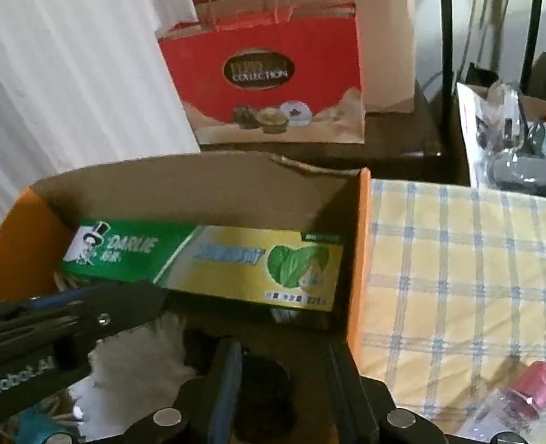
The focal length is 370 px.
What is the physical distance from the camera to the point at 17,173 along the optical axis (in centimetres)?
33.8

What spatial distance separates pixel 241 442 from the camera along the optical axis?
0.181 m

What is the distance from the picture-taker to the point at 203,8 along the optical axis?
531 mm

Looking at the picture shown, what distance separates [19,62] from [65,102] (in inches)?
2.95

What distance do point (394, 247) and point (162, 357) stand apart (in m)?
0.181

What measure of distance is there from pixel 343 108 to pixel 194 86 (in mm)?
246

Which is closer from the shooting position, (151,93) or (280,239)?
(280,239)

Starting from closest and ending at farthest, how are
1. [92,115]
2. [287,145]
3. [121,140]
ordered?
[92,115], [121,140], [287,145]

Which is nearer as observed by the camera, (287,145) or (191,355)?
(191,355)

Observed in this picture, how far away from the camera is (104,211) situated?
0.296 metres

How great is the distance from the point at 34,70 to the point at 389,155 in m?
0.521

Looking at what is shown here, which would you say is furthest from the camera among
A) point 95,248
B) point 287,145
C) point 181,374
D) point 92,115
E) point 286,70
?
point 287,145

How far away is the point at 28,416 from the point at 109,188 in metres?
0.185

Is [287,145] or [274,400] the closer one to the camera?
[274,400]

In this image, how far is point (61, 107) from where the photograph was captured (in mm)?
324

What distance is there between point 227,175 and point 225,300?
0.084 m

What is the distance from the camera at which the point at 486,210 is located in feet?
0.885

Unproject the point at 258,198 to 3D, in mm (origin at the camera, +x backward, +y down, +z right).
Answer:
(-251, -16, -10)

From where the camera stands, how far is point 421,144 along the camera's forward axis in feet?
1.927

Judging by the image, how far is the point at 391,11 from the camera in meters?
0.493

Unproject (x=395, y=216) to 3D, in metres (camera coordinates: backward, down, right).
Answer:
(-0.284, -0.006, 0.098)

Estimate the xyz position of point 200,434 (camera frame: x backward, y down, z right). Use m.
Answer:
(-0.069, 0.046, -0.016)

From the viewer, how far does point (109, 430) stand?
0.551 feet
